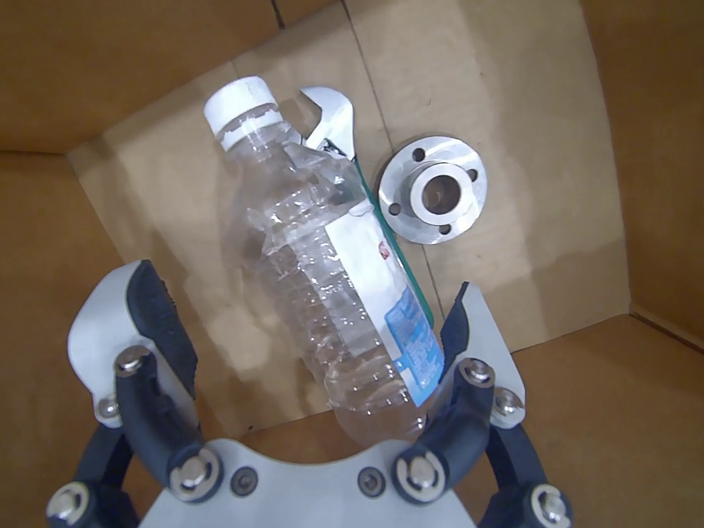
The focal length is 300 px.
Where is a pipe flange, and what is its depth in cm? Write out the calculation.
Position in the image: (431, 191)
Edges: (407, 145), (459, 233)
Span in the image = sqrt((459 - 407)**2 + (233 - 145)**2) = 102 px
Physical span ~ 5.6 cm
Distance = focal length * physical span / span in the image = 300 * 5.6 / 102 = 16.5 cm
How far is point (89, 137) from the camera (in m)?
0.167
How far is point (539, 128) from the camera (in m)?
0.153
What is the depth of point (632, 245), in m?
0.163
